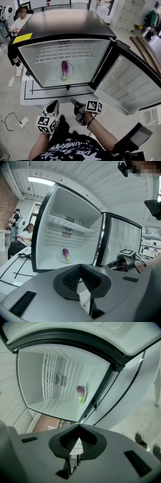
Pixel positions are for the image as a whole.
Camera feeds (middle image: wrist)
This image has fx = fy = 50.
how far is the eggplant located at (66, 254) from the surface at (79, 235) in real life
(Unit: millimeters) 248 mm
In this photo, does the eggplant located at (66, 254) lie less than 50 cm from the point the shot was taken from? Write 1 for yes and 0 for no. 1
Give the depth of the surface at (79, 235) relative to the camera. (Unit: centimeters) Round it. 49 cm
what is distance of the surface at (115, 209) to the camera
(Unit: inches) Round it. 72 in
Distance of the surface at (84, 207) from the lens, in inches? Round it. 11 in
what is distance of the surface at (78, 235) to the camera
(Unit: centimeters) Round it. 48 cm
